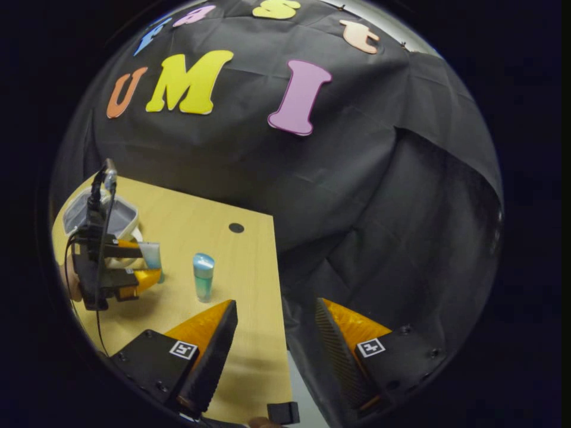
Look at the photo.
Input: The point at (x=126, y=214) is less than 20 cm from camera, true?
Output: no
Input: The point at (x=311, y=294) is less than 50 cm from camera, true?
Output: no
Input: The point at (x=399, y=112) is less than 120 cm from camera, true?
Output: yes
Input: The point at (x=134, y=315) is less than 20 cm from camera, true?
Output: no
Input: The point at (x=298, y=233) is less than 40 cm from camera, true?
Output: no
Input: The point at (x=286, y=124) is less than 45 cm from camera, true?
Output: no
